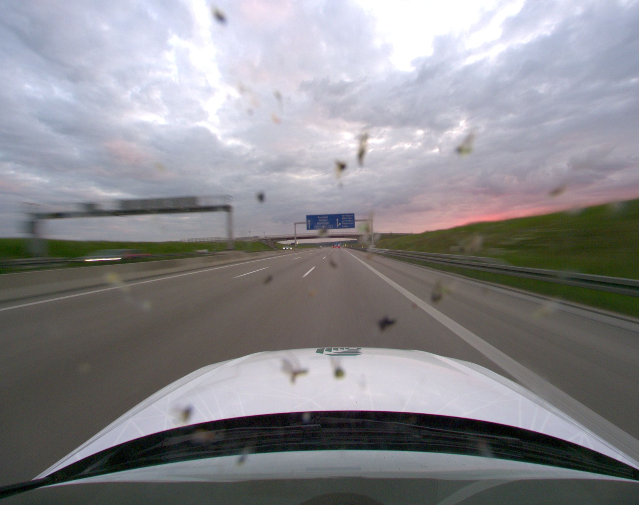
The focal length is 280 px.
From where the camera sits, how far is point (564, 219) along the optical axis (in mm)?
14119

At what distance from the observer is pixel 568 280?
20.7ft

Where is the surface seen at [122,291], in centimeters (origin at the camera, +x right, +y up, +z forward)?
(-712, -139, 1058)

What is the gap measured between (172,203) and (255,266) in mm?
15165

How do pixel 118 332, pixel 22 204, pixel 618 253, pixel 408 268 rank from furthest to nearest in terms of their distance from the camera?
pixel 22 204 > pixel 408 268 > pixel 618 253 > pixel 118 332

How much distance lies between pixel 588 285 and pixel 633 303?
0.95 metres

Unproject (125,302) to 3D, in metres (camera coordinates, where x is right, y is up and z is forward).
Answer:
(-5.52, -1.41, 8.33)

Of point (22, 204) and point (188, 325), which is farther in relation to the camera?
point (22, 204)

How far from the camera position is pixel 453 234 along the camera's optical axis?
2675cm

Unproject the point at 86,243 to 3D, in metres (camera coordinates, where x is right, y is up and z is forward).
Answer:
(-32.55, 1.29, 40.86)

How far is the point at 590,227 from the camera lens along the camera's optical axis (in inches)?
455

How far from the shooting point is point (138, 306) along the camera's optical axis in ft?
25.4

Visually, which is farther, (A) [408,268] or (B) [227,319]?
(A) [408,268]

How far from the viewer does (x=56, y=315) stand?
700 centimetres

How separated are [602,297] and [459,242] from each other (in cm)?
1692

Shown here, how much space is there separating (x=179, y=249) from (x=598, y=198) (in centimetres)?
6386

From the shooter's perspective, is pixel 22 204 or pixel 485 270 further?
pixel 22 204

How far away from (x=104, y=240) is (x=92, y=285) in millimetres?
42993

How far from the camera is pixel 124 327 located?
577 centimetres

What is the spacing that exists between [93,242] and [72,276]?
38891 millimetres

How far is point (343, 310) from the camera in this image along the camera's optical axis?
6.48 metres

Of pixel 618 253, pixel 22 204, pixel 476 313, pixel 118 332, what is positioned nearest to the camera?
pixel 118 332

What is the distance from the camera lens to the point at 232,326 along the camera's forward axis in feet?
18.1
